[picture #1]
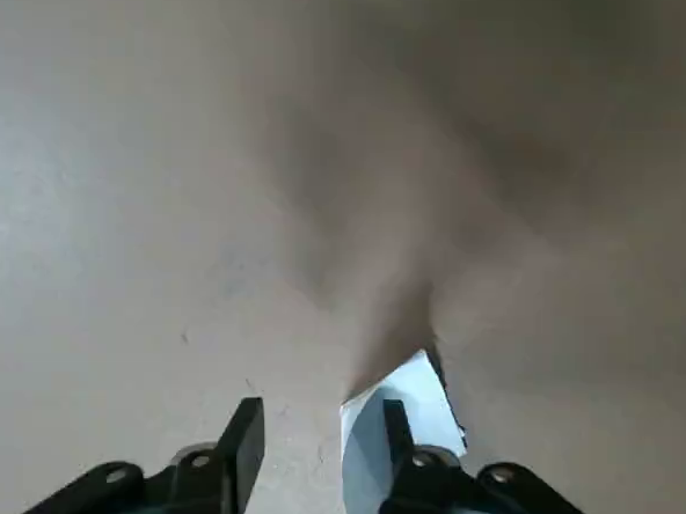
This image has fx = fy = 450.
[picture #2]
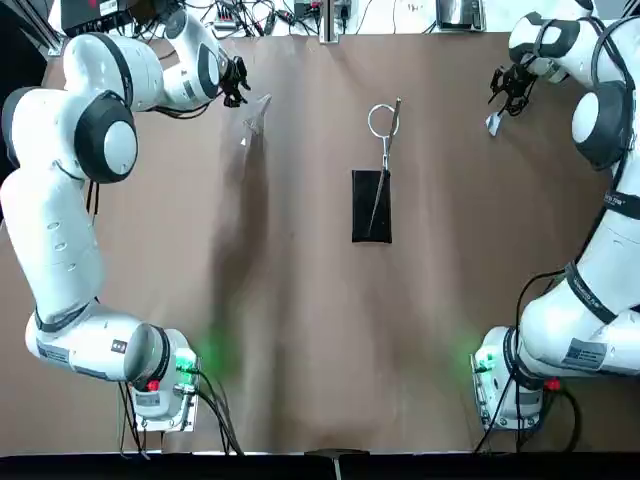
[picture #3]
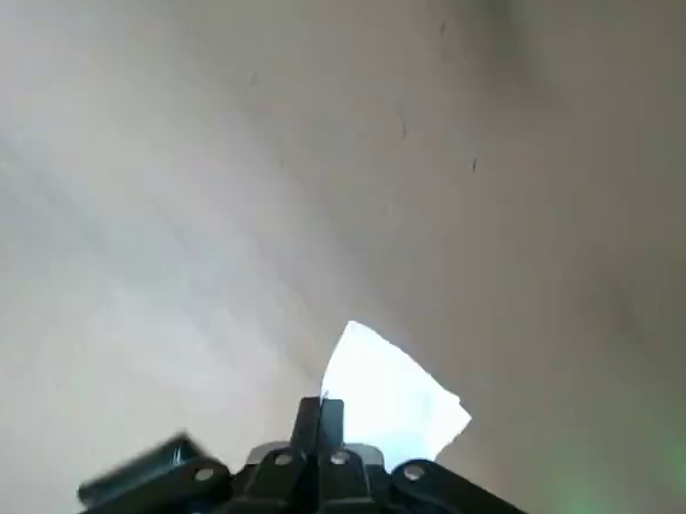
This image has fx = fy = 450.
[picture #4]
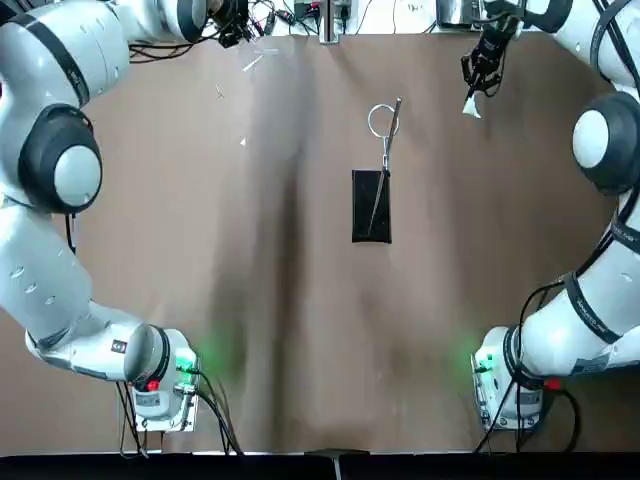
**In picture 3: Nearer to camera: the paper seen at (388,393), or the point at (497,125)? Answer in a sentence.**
The paper seen at (388,393) is the nearer one.

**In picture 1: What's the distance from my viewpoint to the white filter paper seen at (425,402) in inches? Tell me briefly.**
About 7.4 inches from the camera.

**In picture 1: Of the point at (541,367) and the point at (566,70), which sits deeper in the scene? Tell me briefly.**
Farther: the point at (541,367)

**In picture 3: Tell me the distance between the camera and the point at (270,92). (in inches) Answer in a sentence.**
I'd estimate 11.3 inches.

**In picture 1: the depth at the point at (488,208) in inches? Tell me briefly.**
Roughly 6.7 inches.

